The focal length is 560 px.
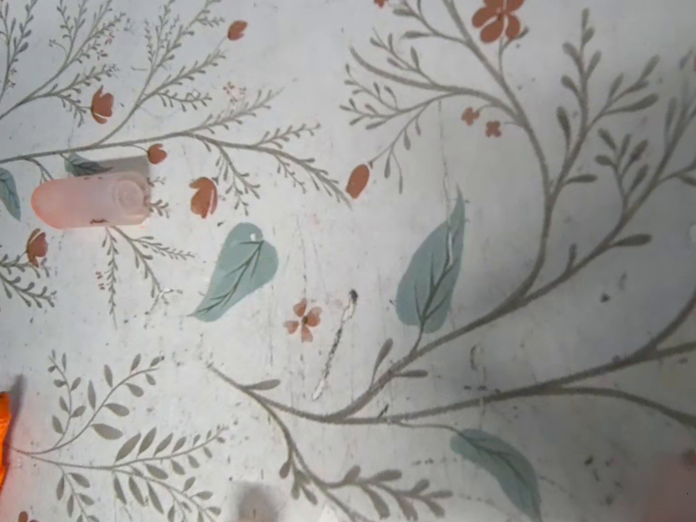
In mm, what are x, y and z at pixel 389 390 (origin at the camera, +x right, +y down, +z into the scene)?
(11, 30, 138)

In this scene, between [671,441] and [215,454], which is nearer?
[671,441]

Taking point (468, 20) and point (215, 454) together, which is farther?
point (215, 454)

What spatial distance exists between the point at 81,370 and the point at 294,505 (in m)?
0.090

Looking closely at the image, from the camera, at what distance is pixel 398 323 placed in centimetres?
13.8

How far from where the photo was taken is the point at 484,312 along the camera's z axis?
0.127 m

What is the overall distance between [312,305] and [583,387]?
0.071 m

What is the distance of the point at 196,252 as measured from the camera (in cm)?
17.3

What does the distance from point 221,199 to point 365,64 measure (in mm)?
56

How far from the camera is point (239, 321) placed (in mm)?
163

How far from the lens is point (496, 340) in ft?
0.411

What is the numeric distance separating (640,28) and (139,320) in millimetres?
158

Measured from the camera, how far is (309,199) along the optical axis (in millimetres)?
154

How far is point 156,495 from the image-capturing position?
0.174 metres

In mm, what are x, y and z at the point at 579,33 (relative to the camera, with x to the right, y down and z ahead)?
(52, -48, 120)

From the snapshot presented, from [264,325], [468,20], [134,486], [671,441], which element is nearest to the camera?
[671,441]

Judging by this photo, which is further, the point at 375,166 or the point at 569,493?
the point at 375,166

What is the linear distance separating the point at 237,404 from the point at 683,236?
120mm

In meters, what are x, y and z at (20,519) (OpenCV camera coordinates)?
(-0.111, 0.083, 0.205)

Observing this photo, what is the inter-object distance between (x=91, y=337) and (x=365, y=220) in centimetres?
10.5

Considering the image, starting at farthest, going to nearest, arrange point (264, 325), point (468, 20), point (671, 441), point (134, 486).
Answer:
point (134, 486)
point (264, 325)
point (468, 20)
point (671, 441)

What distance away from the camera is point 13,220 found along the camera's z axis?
0.715 feet

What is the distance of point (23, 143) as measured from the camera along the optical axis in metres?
0.218
